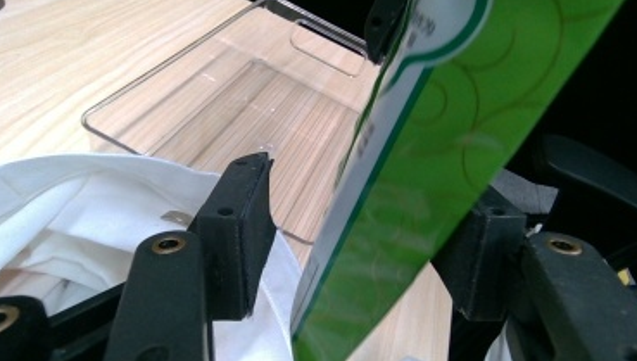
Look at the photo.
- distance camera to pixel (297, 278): 171 millimetres
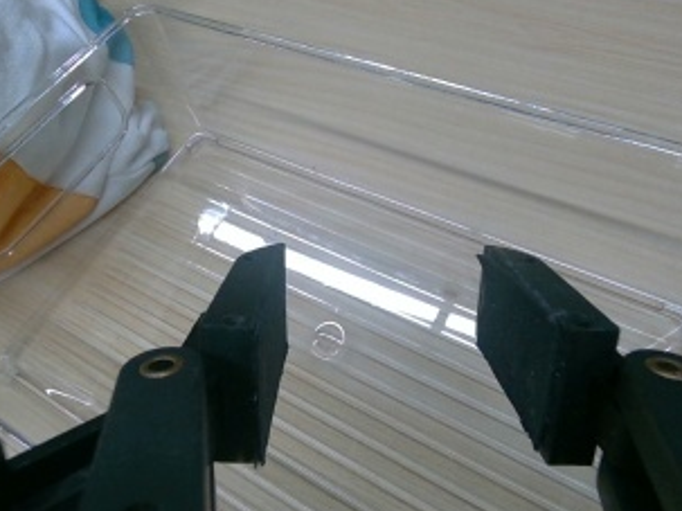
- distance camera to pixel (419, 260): 218 millimetres
